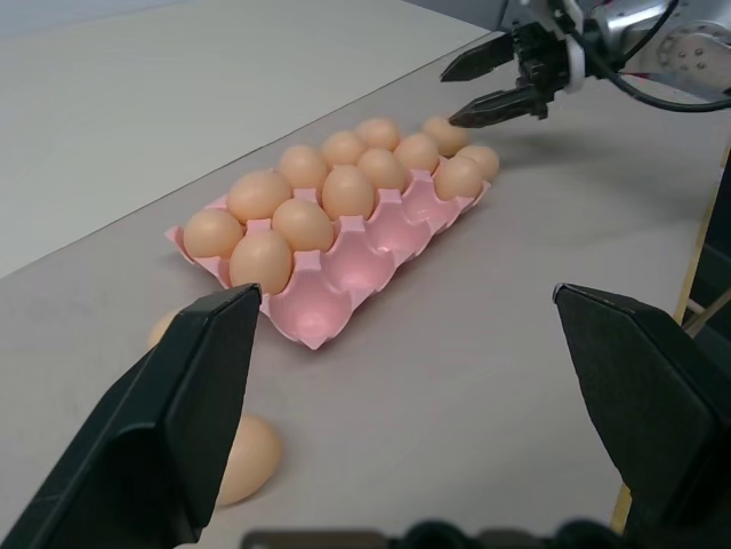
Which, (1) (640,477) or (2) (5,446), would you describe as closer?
(1) (640,477)

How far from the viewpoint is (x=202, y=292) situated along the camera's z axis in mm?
291

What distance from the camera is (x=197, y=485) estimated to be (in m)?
0.068

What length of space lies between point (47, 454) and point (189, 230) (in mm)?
138

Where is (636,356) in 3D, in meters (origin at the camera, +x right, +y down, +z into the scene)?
(0.045, 0.013, 0.075)

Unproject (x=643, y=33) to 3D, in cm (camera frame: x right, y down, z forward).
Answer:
(21.9, -19.2, 34.8)

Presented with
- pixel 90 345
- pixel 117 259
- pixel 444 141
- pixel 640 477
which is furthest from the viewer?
pixel 444 141

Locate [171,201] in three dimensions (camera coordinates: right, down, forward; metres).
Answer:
(-0.150, -0.058, 0.347)

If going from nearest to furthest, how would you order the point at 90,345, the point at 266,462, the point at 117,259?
the point at 266,462, the point at 90,345, the point at 117,259

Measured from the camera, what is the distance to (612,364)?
0.082 m

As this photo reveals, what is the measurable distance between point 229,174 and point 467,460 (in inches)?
11.43

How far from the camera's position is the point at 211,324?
2.94 inches

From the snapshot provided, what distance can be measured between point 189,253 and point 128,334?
0.060 metres

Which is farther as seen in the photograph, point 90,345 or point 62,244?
point 62,244

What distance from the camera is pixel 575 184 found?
1.372 ft

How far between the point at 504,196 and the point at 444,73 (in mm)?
135

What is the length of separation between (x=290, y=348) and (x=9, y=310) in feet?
0.548

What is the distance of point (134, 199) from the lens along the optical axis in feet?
1.121

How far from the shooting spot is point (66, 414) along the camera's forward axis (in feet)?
0.729

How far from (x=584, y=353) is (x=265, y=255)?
0.675 feet

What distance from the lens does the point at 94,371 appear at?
24.0 cm

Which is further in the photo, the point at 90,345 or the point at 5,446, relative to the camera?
the point at 90,345

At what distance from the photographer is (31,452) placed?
209 mm
